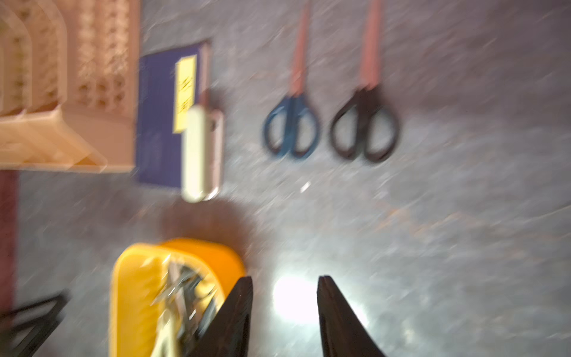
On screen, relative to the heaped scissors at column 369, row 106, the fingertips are lower.
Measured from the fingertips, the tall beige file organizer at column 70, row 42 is 40.6 centimetres away.
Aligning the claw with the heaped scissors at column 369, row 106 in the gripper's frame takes 8.7 centimetres right and 5.7 centimetres up.
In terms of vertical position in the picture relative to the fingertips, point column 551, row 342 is further down.
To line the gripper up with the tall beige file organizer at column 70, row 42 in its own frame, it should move 29.3 centimetres left and 11.9 centimetres up.
